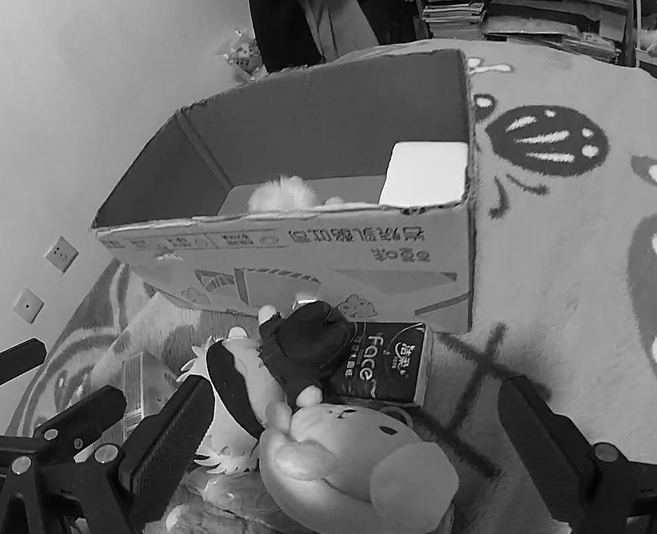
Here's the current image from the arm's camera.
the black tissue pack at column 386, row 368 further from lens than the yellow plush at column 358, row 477 Yes.
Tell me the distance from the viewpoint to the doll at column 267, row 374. 17.4 cm.
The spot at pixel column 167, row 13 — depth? 84.5 cm.
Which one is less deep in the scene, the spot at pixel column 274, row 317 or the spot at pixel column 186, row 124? The spot at pixel column 274, row 317.
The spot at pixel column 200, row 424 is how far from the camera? 9.5 cm.
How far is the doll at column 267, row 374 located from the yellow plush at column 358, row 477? 9.0 cm.
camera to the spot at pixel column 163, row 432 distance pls 7.6 cm.
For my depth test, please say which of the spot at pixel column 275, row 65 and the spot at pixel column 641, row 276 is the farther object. The spot at pixel column 275, row 65.
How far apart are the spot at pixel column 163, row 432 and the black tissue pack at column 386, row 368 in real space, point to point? 12.5 cm.
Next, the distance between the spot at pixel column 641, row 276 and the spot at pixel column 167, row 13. 131.2 cm.
